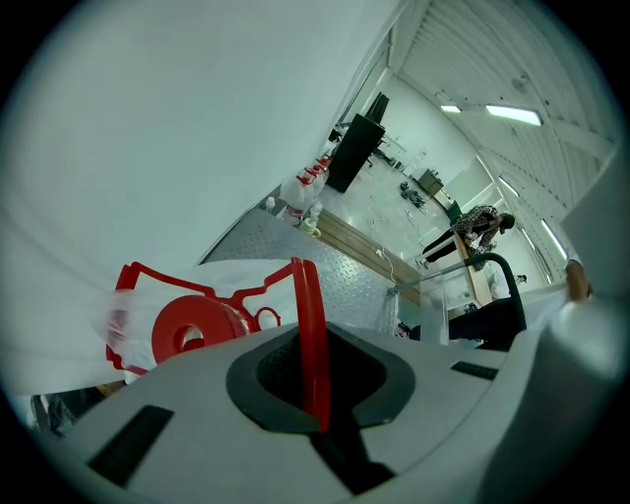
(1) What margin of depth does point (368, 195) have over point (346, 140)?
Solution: about 0.93 m
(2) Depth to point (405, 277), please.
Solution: about 1.61 m
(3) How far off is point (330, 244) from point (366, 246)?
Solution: about 0.47 m
